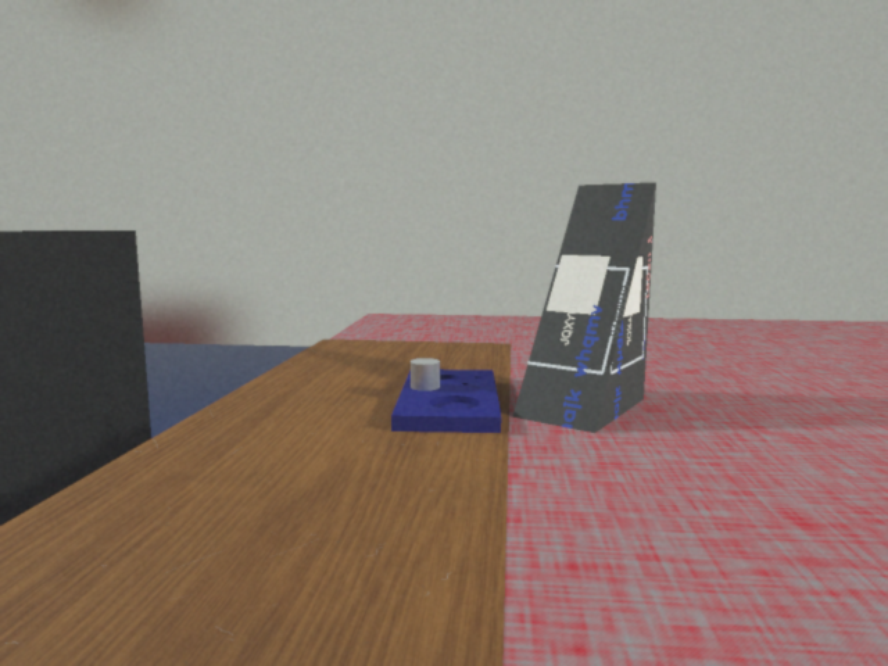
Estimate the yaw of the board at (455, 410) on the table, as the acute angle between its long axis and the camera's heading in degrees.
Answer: 2 degrees
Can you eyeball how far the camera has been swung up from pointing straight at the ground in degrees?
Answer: 81 degrees
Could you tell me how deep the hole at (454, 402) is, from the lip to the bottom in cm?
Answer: 0.5 centimeters
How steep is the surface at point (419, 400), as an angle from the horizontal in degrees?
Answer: 0 degrees
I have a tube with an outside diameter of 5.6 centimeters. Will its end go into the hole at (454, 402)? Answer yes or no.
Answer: no
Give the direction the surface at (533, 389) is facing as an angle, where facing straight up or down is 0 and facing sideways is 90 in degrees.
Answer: 59 degrees
